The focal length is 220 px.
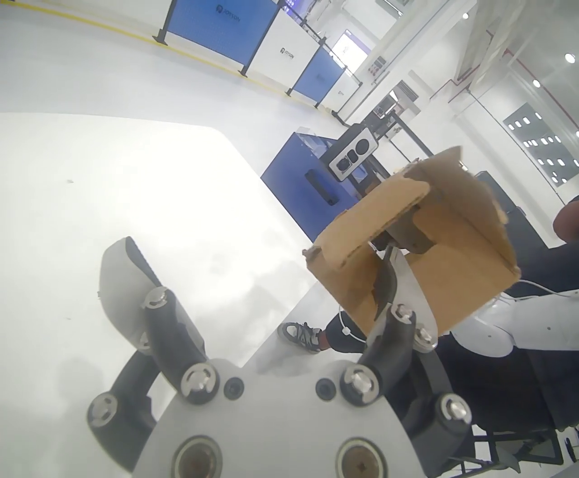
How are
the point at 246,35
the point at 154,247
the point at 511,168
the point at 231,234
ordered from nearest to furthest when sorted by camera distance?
the point at 154,247, the point at 231,234, the point at 246,35, the point at 511,168

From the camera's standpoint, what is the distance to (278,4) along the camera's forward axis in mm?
2778

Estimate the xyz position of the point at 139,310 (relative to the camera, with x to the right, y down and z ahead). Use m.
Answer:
(-0.050, 0.025, 0.075)

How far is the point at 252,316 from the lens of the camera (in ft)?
1.349

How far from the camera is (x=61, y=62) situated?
1.391m

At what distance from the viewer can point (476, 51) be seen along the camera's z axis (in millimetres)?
4678

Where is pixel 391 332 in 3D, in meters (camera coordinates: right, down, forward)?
(0.041, 0.035, 0.078)

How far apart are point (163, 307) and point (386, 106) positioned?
7331 millimetres

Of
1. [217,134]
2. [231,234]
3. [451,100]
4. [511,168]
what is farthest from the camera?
[451,100]

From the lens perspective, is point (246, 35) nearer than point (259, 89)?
Yes

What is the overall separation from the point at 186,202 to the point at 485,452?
1883 mm

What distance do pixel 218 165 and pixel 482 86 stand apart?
761.5cm

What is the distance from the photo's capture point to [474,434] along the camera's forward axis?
109.4 cm

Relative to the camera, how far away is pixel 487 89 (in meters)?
4.841

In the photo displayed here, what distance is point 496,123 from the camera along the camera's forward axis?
487.0 centimetres

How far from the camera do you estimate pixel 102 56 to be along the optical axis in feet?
5.569

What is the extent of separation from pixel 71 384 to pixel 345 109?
645.0 centimetres

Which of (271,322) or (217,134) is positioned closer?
(271,322)

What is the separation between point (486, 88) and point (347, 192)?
24.091 ft

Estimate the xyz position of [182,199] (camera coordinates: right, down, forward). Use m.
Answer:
(-0.215, -0.085, 0.467)

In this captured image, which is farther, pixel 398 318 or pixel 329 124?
pixel 329 124

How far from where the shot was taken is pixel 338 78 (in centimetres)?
459.9

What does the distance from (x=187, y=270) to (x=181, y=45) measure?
11.664 ft
